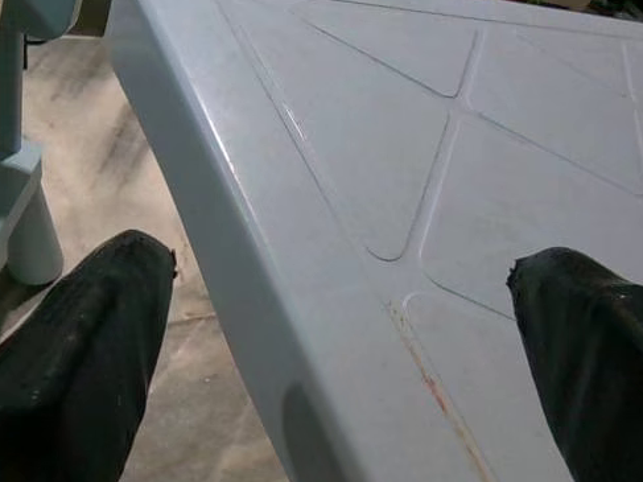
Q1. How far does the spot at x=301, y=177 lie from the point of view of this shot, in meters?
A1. 0.174 m

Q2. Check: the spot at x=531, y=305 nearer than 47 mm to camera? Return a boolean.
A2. false

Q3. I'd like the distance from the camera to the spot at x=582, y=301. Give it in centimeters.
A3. 8.1 cm

